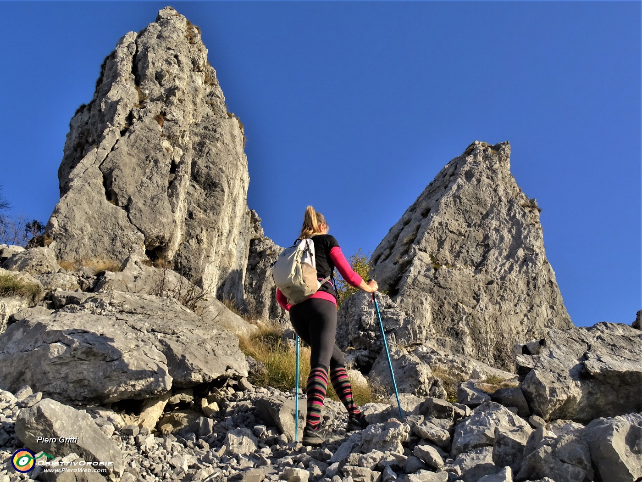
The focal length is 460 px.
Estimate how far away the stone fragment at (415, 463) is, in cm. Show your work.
Edges: (403, 466), (427, 466)
Physical size ≈ 18.3 cm
Size in pixels = 427 − 403 = 24 px
Depth = focal length × physical size ÷ size in pixels = 460 × 18.3 ÷ 24 = 350.8 cm
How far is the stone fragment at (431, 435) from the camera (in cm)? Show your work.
Edges: (414, 426), (450, 443)
Physical size ≈ 35.4 cm
Size in pixels = √((450 − 414)² + (443 − 426)²) = 40 px
Depth = focal length × physical size ÷ size in pixels = 460 × 35.4 ÷ 40 = 407.1 cm
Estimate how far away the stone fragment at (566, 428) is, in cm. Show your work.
Edges: (547, 427), (584, 427)
Physical size ≈ 38.2 cm
Size in pixels = 584 − 547 = 37 px
Depth = focal length × physical size ÷ size in pixels = 460 × 38.2 ÷ 37 = 474.9 cm
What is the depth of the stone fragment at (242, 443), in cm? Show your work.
Edges: (223, 441), (256, 441)
Physical size ≈ 30.8 cm
Size in pixels = 256 − 223 = 33 px
Depth = focal length × physical size ÷ size in pixels = 460 × 30.8 ÷ 33 = 429.3 cm
